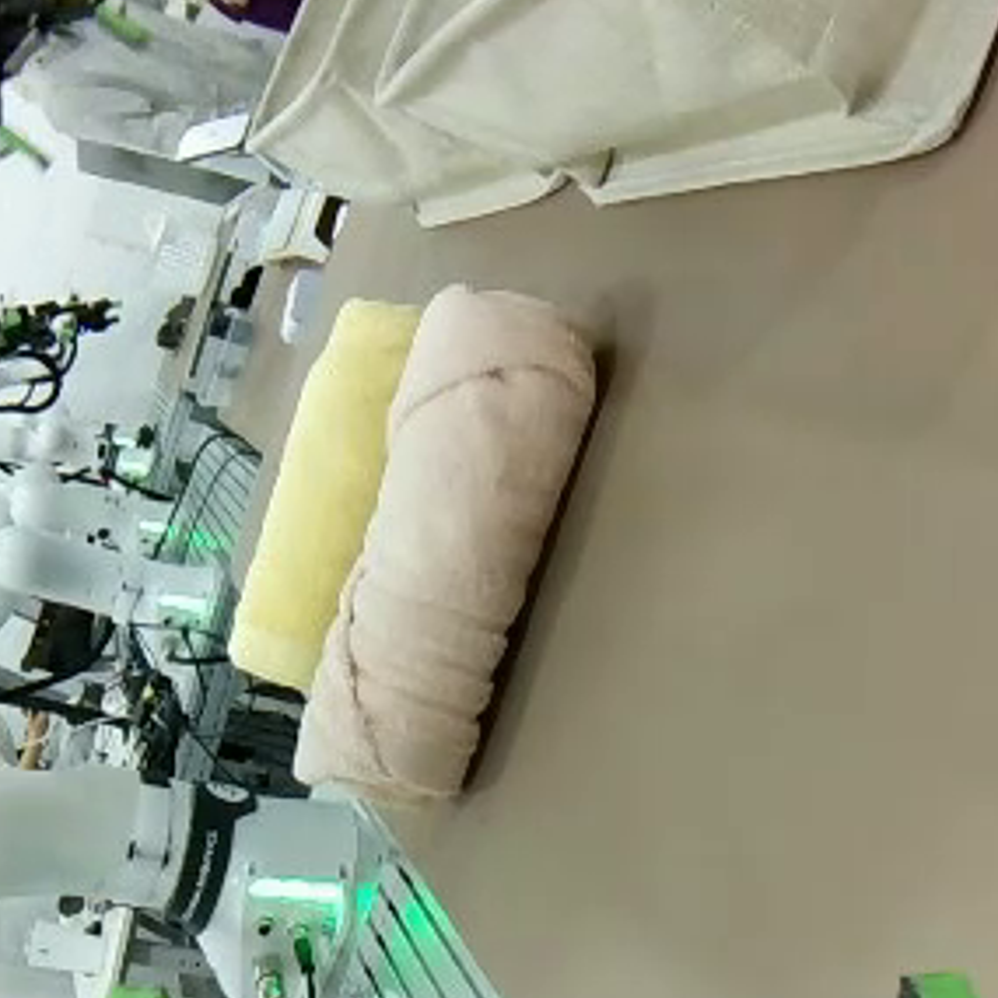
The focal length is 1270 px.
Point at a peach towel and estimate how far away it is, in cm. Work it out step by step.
Position in the image: (460, 537)
Opposite edges: (370, 525), (535, 574)
Size in pixels = √((535 - 370)² + (574 - 525)²) = 172 px
True size ≈ 7.0 cm
Depth = focal length · true size / size in pixels = 1270 · 7.0 / 172 = 51.7 cm
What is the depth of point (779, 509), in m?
0.378
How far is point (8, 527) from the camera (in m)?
2.254
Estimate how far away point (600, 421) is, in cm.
50.4
